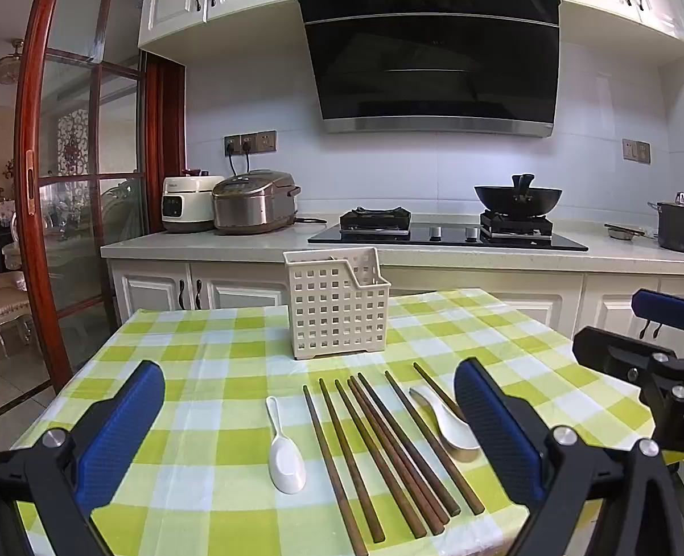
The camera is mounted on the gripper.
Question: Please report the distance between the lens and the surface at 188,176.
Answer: 125.0 centimetres

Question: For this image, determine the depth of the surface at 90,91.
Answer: 100.2 centimetres

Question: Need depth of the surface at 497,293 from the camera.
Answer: 82.1 centimetres

